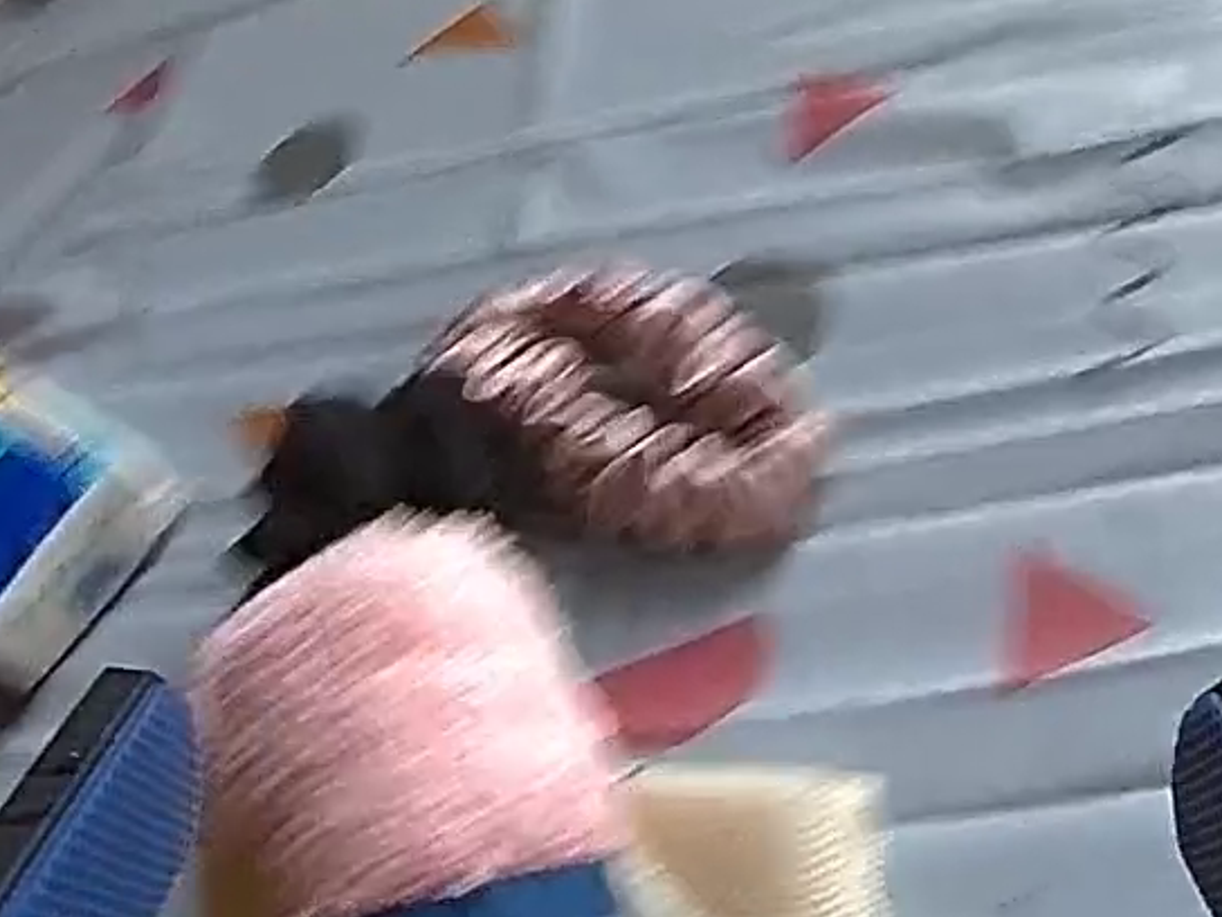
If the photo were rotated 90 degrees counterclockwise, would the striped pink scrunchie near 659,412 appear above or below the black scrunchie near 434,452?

above

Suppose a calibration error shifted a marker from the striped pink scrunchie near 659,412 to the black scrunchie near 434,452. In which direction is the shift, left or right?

left

